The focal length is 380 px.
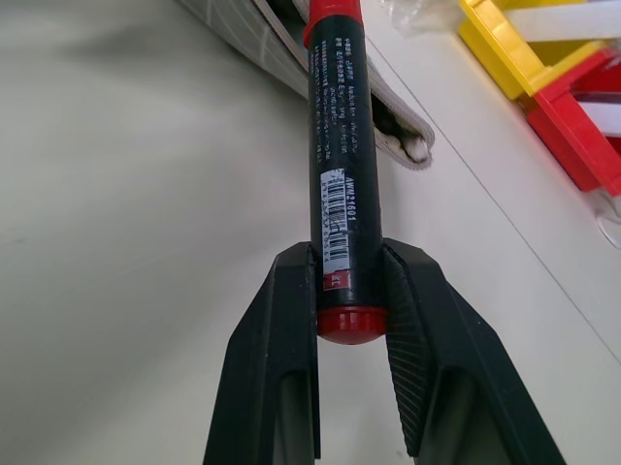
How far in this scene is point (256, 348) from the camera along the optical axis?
0.208 ft

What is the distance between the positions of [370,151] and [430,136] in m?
0.072

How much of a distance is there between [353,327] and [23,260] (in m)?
0.106

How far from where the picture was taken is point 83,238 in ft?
0.429

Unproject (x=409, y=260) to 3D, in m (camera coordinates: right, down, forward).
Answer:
(0.022, 0.006, 0.081)

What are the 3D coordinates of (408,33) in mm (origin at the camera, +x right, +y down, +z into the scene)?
(99, -191, 365)

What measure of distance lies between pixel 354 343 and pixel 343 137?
5.1 centimetres

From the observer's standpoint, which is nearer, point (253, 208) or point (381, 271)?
point (381, 271)

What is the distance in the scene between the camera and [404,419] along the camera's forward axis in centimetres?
7.3

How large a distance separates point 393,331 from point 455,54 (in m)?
0.403

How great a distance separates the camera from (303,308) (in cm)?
6.8

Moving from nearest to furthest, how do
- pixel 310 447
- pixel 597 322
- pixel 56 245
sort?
pixel 310 447 → pixel 56 245 → pixel 597 322

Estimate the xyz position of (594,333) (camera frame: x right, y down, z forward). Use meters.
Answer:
(0.211, 0.075, 0.278)

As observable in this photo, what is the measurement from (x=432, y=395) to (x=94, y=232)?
12.2 cm

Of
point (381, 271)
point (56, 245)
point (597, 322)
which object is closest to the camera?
point (381, 271)

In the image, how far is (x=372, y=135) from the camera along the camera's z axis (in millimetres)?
104

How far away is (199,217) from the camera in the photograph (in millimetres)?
157

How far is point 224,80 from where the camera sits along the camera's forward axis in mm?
201

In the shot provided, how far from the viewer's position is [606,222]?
1.269ft

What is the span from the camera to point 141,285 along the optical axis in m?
0.132

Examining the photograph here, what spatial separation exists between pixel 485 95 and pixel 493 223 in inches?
6.96

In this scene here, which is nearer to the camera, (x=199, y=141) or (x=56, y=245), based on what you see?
(x=56, y=245)

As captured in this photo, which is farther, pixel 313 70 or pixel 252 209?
pixel 252 209
